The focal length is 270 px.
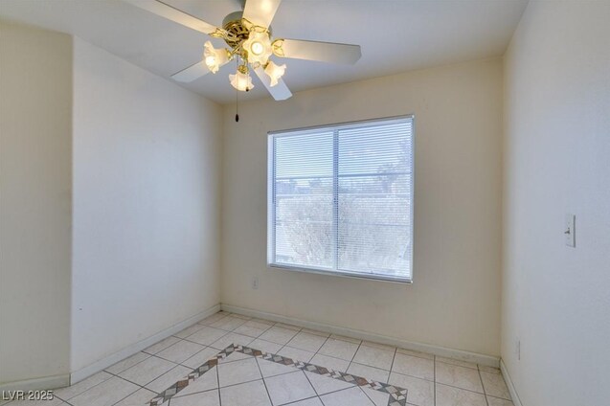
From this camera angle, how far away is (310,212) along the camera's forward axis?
297cm

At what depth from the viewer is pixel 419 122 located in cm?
243

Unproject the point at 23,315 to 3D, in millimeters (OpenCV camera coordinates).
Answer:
(-1926, 770, 1876)

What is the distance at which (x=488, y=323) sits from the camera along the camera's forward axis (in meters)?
2.21

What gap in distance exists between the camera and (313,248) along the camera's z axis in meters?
2.94

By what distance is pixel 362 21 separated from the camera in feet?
5.87

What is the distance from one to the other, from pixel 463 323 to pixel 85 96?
350cm

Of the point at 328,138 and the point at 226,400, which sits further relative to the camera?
the point at 328,138

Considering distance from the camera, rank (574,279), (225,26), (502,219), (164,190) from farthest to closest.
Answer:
1. (164,190)
2. (502,219)
3. (225,26)
4. (574,279)

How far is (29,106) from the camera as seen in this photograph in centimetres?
190

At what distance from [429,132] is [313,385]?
2234 millimetres

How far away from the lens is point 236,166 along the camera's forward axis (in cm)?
332

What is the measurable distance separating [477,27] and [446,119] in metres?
0.69

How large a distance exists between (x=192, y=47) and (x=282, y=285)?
2398 millimetres

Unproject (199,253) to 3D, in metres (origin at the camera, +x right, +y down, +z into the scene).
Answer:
(-1.20, 0.57, 3.12)

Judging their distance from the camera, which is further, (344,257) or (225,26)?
(344,257)

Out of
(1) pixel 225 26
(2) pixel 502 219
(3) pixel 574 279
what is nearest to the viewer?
(3) pixel 574 279

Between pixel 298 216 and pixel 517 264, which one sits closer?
pixel 517 264

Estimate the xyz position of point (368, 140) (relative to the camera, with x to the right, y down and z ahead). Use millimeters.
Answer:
(622, -616, 2690)

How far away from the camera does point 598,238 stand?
933 mm

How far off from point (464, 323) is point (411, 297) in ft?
1.47

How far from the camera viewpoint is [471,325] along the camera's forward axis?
2.26m

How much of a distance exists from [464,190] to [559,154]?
3.53 ft
